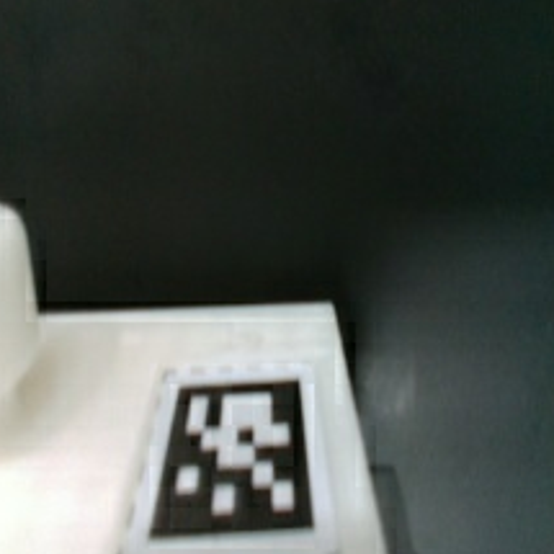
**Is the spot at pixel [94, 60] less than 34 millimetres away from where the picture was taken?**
No.

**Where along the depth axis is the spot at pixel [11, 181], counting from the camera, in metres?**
0.085 metres.

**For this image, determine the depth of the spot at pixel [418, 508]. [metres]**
0.101 metres.

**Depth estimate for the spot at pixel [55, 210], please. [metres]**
0.087 metres.

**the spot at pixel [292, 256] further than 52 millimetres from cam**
Yes.

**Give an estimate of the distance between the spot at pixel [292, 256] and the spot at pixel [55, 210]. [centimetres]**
5.1 centimetres.

